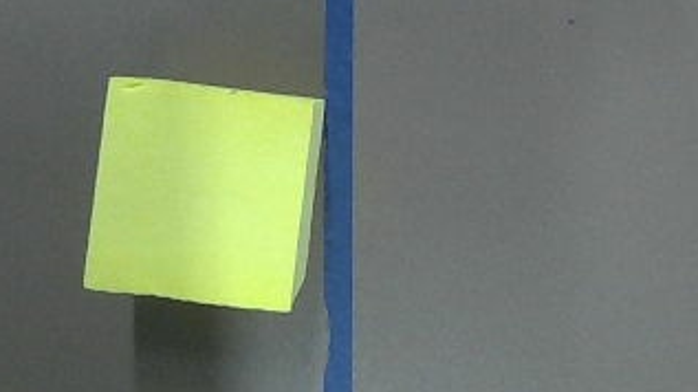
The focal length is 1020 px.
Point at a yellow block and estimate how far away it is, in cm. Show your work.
Location: (203, 194)
Edges: (191, 303), (218, 87)
Size in the image = sqrt((218 - 191)^2 + (303 - 87)^2) = 218 px
True size: about 6.3 cm
Distance from the camera = focal length * true size / size in the image = 1020 * 6.3 / 218 = 29.5 cm
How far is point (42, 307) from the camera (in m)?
0.355
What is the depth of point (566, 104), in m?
0.358
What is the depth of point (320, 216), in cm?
35.6
